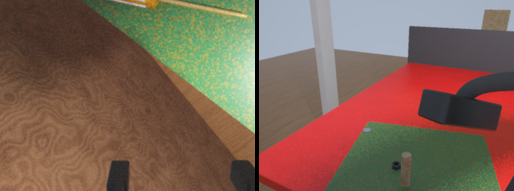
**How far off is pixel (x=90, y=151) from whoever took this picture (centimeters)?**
45.2 cm from the camera.

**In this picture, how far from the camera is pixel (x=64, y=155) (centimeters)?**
That's 40.4 cm.

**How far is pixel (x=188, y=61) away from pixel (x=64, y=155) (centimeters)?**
26.5 cm

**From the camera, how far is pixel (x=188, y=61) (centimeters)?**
Pixel (x=188, y=61) sits about 24.8 cm away.

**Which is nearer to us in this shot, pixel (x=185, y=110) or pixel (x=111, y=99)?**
That's pixel (x=111, y=99).

